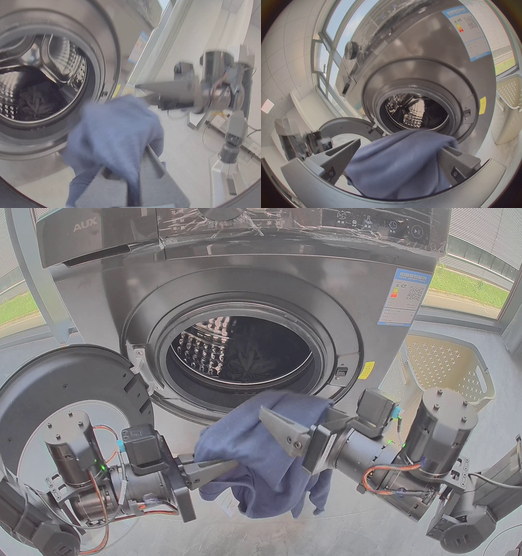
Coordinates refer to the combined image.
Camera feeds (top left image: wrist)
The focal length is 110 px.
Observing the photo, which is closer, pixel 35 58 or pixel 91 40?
pixel 91 40

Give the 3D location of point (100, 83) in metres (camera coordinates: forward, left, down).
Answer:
(0.306, 0.091, -0.061)

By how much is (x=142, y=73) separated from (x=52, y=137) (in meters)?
1.833

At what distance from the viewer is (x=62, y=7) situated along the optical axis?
0.107 meters

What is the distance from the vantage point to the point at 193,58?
6.527ft

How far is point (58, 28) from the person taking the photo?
12.5cm

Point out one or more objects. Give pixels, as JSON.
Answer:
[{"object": "cloth", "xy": [114, 131]}]

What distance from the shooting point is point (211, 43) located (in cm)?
174.4

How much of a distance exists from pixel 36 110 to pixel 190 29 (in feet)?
9.323

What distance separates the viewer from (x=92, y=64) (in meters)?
0.237

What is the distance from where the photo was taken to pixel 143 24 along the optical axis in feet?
0.848

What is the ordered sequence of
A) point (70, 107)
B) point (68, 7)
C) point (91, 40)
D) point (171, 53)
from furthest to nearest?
point (171, 53)
point (70, 107)
point (91, 40)
point (68, 7)

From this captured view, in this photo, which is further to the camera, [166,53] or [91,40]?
[166,53]

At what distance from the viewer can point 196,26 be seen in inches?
67.83

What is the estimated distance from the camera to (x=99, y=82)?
0.296 metres

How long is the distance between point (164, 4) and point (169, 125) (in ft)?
7.089

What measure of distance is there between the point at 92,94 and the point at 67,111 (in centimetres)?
12.5

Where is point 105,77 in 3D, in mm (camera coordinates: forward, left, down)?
(308, 77, -80)
